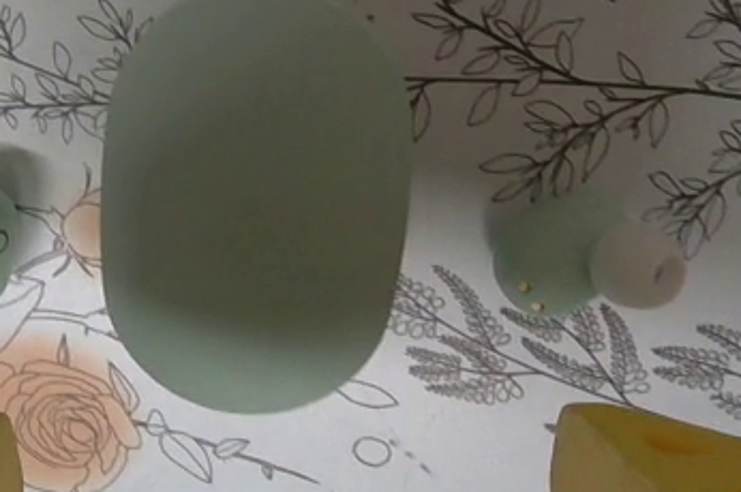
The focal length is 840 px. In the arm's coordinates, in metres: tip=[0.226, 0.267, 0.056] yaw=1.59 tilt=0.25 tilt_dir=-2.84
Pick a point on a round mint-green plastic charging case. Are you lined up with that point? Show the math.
Round mint-green plastic charging case: pixel (258, 140)
Where the gripper would land: (293, 376)
Offset right in the image ≈ -0.003 m
Offset up in the image ≈ 0.032 m
Image right, in the arm's axes = (cos(yaw), sin(yaw)) = (cos(1.59), sin(1.59)) = (-0.019, 1.000)
Image up, in the arm's axes = (-sin(yaw), cos(yaw)) = (-1.000, -0.019)
Move = offset right · image right + offset up · image up = -0.003 · (-0.019, 1.000) + 0.032 · (-1.000, -0.019) = (-0.032, -0.004) m
Goal = tip + move = (0.226, 0.267) + (-0.032, -0.004) = (0.194, 0.263) m
Distance to move = √((-0.032)² + (-0.004)²) = 0.032 m
Lined up (within 0.02 m)? 0.032 ≥ 0.02, so no
